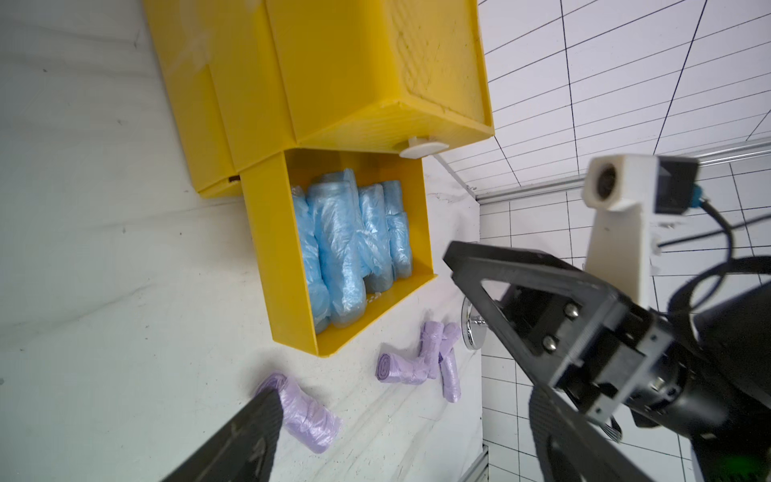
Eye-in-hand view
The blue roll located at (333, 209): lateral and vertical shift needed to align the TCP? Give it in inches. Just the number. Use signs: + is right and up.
-2.0, +0.5
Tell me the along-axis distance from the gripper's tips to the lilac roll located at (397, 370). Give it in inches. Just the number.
9.0
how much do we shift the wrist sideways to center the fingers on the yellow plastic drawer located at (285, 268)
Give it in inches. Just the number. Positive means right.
-3.1
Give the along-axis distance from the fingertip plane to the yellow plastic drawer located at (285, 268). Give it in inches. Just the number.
3.9
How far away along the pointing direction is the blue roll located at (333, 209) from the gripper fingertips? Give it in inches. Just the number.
5.4
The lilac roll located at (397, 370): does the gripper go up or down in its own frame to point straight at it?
down
